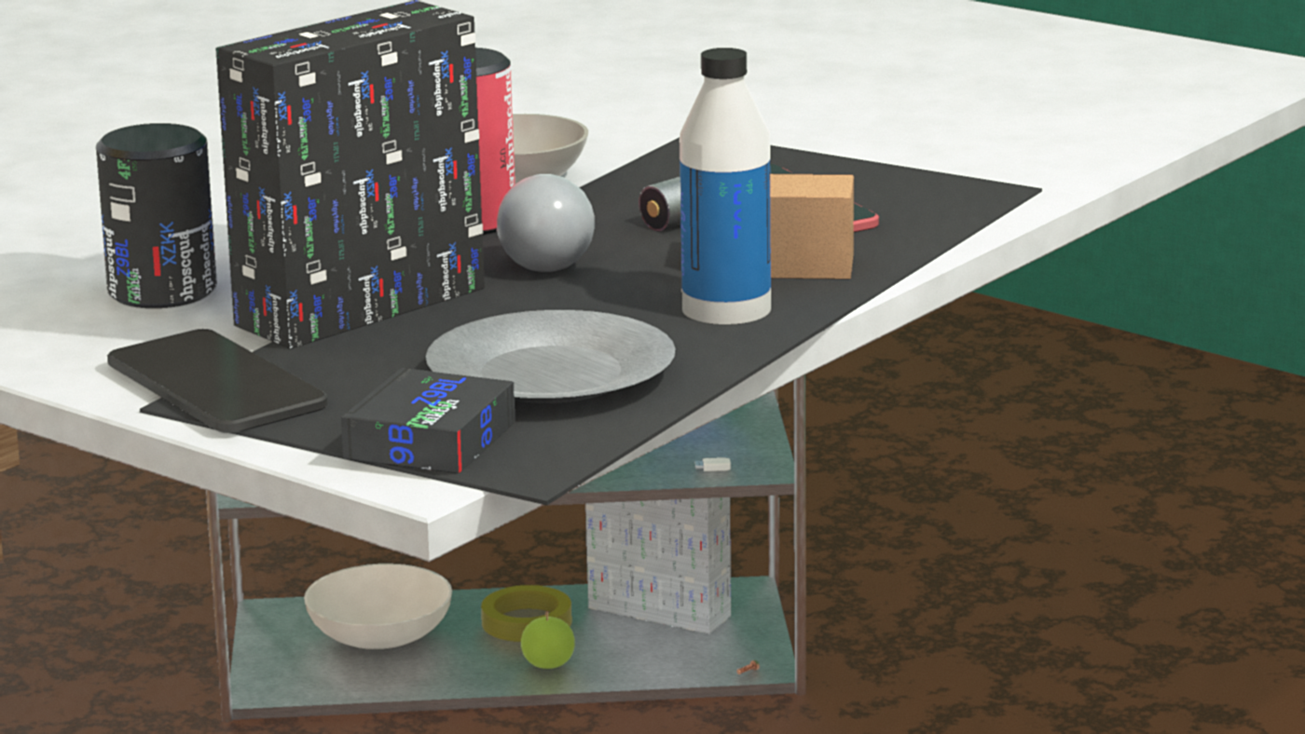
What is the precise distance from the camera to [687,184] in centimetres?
219.1

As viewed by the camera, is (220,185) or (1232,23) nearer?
(220,185)

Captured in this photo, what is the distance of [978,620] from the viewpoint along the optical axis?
156.08 inches

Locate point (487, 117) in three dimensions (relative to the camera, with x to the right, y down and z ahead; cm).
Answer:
(-11.5, -17.4, 235.8)

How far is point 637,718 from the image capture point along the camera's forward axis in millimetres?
3744

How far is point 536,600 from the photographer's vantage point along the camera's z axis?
3.981 m

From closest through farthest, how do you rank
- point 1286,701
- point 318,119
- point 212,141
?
point 318,119 → point 212,141 → point 1286,701

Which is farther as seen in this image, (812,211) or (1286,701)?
(1286,701)

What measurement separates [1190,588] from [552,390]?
208.5cm

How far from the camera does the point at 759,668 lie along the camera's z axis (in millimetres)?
3827

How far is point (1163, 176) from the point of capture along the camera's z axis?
2.532 metres

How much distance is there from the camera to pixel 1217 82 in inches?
107.38

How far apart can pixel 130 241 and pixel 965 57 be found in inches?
33.26

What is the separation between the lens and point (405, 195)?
2215 millimetres

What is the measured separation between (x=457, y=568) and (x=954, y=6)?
1.390 meters

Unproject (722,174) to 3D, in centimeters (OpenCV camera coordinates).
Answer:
(4.5, -12.4, 217.4)

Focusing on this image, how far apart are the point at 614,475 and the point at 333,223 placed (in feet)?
5.182
